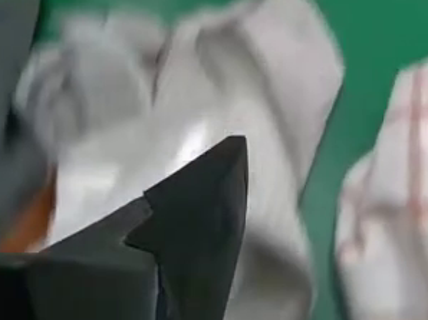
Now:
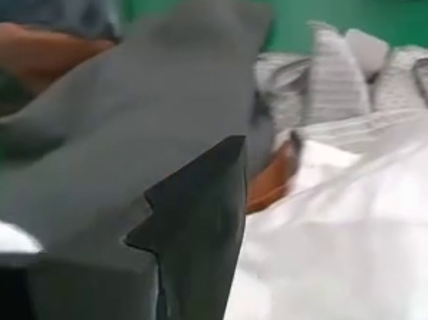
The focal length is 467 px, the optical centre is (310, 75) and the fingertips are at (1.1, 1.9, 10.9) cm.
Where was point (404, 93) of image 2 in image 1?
[188, 73]
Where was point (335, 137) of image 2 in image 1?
[106, 149]
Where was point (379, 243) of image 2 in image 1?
out of view
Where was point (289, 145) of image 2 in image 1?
[59, 167]
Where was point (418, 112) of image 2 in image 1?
[202, 94]
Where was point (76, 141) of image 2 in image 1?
out of view
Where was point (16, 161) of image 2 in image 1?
out of view
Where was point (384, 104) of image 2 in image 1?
[165, 91]
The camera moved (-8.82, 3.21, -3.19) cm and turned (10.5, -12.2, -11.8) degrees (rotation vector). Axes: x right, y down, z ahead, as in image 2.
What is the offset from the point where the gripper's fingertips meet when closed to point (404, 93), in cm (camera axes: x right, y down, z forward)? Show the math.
Match in image 1: (188, 73)
Lens distortion: small
Without the rotation = (188, 73) rotated by (-10.5, 12.2, 11.8) degrees = (283, 143)
Shift in x = 283 - 404 = -121 px
Pixels from centre = 283 - 310 = -27 px
Depth = (focal length * move right - pixels from centre * move ahead) / shift = (467 * (-8.82) - (-27) * (-3.19)) / (-121) = (-4118.94 - 86.13) / (-121) = -4205.07 / (-121) = 34.8 cm
Right of the camera = (x - centre x) * depth / focal length = (404 - 310) * 34.8 / 467 = 7.0 cm
Down from the camera = (y - centre y) * depth / focal length = (93 - 75) * 34.8 / 467 = 1.3 cm
From the fingertips = (right, down, depth) - fingertips = (7.0, 1.3, 34.8) - (1.1, 1.9, 10.9) = (5.9, -0.6, 23.9) cm
If I closed now, would that point be between the fingertips? no
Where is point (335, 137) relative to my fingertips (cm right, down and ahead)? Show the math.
Match in image 1: (106, 149)
Lens distortion: small
Without the rotation = (106, 149) rotated by (-10.5, 12.2, 11.8) degrees = (191, 199)
Shift in x = 191 - 335 = -144 px
Pixels from centre = 191 - 310 = -119 px
Depth = (focal length * move right - pixels from centre * move ahead) / shift = (467 * (-8.82) - (-119) * (-3.19)) / (-144) = (-4118.94 - 379.61) / (-144) = -4498.55 / (-144) = 31.2 cm
Right of the camera = (x - centre x) * depth / focal length = (335 - 310) * 31.2 / 467 = 1.7 cm
Down from the camera = (y - centre y) * depth / focal length = (137 - 75) * 31.2 / 467 = 4.1 cm
From the fingertips = (right, down, depth) - fingertips = (1.7, 4.1, 31.2) - (1.1, 1.9, 10.9) = (0.6, 2.2, 20.3) cm
If I closed now, would that point be between the fingertips? no
